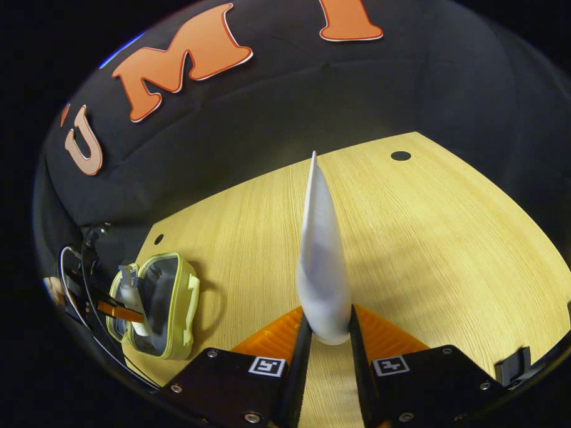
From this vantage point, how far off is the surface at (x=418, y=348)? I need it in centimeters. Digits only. 6.3
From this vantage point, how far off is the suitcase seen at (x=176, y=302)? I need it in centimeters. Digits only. 30.1
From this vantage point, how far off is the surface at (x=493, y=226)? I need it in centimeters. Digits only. 20.0
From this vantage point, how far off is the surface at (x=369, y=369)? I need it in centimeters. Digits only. 5.8
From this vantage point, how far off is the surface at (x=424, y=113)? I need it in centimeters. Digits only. 44.0
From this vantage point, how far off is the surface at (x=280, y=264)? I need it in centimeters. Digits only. 35.5
